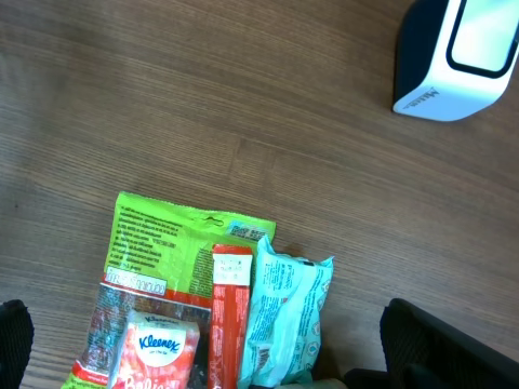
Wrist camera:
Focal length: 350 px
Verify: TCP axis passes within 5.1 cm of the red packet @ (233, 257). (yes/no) No.
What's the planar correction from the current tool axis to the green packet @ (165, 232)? 3.4 cm left, then 8.2 cm down.
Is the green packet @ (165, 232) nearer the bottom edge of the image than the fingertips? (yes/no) No.
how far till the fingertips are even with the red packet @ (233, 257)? 16.6 cm.
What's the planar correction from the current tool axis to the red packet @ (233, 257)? 2.1 cm right, then 10.1 cm down.
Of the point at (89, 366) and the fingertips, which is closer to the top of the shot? The fingertips.
